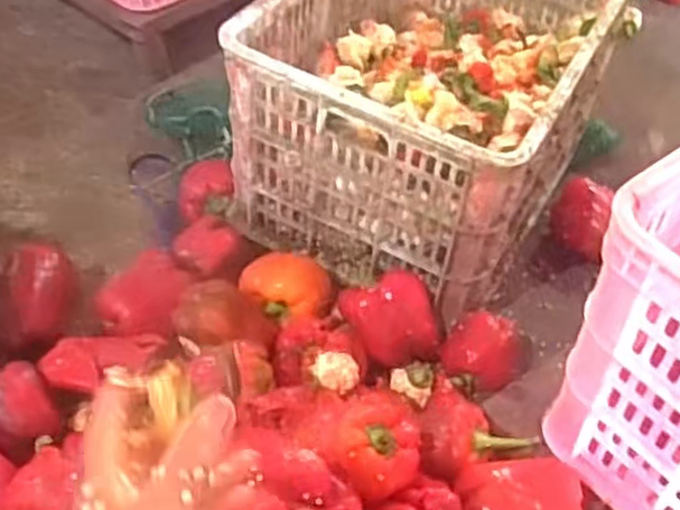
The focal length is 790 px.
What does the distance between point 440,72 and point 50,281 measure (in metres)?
0.530

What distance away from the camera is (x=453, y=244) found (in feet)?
2.759

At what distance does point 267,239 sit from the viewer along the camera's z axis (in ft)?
3.252

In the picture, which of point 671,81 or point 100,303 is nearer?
point 100,303

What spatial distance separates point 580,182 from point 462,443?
432 mm

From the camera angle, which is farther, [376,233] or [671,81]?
[671,81]

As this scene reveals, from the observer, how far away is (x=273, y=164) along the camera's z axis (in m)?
0.917

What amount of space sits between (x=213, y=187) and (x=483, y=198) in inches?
15.82

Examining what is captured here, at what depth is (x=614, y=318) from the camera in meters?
0.568

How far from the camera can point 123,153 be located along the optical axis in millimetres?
1181

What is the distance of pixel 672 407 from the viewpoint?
22.10 inches

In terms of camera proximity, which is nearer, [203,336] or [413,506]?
[413,506]

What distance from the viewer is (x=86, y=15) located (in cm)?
144.8

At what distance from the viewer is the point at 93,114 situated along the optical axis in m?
1.247

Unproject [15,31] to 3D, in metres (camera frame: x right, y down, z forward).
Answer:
(-0.575, -0.395, 1.458)

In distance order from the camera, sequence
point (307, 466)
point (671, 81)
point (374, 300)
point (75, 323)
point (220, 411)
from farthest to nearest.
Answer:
point (671, 81) > point (75, 323) > point (374, 300) > point (307, 466) > point (220, 411)

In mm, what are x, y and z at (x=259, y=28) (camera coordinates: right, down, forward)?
(-87, -247, 879)

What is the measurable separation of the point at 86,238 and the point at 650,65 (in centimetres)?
95.2

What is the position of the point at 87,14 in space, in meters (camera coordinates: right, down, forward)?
(-0.442, -0.423, 1.437)

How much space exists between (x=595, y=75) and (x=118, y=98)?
0.721 metres

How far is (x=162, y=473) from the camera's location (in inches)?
12.35

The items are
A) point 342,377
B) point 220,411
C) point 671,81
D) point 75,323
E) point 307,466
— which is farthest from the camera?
point 671,81

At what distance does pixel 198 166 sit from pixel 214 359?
0.349 m
